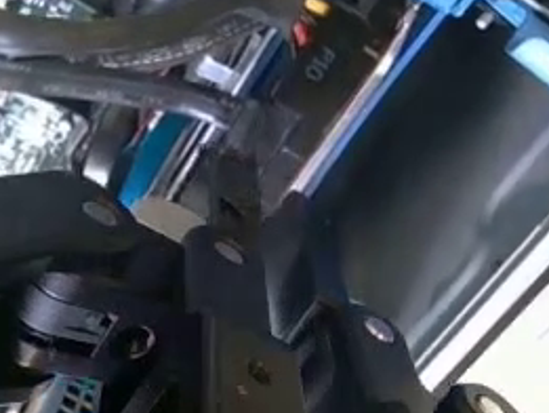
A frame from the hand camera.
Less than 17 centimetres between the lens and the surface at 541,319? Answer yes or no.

no

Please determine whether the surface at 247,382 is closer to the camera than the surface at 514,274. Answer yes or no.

yes

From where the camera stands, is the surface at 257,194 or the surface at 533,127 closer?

Depth-wise, of the surface at 257,194 and the surface at 533,127, the nearer is the surface at 257,194.

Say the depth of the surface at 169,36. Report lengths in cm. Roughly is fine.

Looking through the camera, the surface at 169,36 is about 15 centimetres away.

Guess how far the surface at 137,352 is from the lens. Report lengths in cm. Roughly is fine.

The depth at the surface at 137,352 is 11 centimetres.

